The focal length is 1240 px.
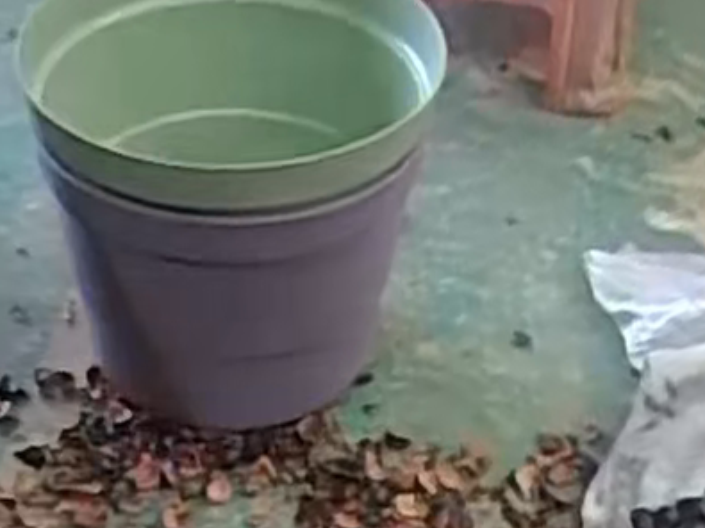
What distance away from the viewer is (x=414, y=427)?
101.9 centimetres

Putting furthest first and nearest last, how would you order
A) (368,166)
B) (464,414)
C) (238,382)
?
(464,414) > (238,382) > (368,166)

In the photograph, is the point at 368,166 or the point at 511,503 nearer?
the point at 368,166

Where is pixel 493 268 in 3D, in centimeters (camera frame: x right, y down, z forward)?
(12.7, 0.5, 115.8)

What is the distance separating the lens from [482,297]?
1.136 m

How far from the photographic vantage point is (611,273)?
1.144 meters

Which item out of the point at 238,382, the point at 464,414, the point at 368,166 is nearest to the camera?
the point at 368,166

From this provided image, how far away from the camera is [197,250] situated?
2.761 ft

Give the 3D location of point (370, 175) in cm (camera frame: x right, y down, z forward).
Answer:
(1.1, -5.8, 83.1)

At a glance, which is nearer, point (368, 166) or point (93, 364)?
point (368, 166)

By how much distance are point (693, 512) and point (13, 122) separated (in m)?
0.765

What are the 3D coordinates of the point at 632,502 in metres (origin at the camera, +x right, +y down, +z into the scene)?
(0.215, 0.185, 0.979)

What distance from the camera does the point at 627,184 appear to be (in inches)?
49.95

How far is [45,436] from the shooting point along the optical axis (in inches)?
38.69

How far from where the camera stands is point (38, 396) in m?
1.023

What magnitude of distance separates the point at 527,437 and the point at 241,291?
30.2 centimetres

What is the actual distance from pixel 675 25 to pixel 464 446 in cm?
67.8

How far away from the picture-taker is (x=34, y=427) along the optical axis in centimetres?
99.3

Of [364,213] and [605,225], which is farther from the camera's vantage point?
[605,225]

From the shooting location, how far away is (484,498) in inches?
38.37

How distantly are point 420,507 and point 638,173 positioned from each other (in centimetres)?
48.6

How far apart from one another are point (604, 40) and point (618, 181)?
0.172m

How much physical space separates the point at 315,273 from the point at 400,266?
0.264 m
